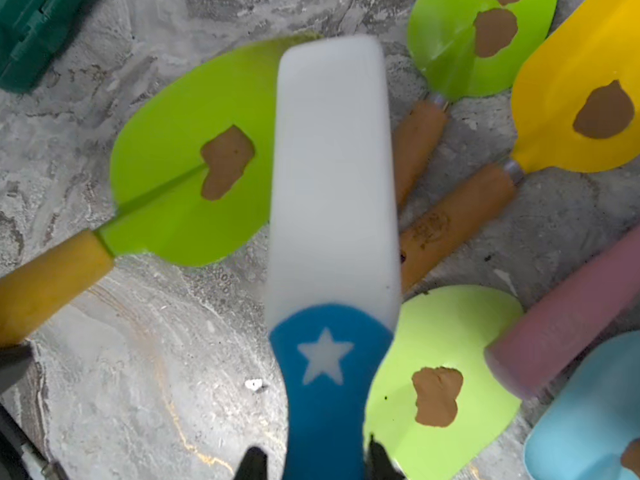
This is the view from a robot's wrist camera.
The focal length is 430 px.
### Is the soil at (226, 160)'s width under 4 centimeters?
Yes.

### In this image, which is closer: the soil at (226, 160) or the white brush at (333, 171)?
The white brush, by the look of it.

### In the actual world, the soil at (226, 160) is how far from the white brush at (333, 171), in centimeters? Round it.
Just about 7 centimeters.

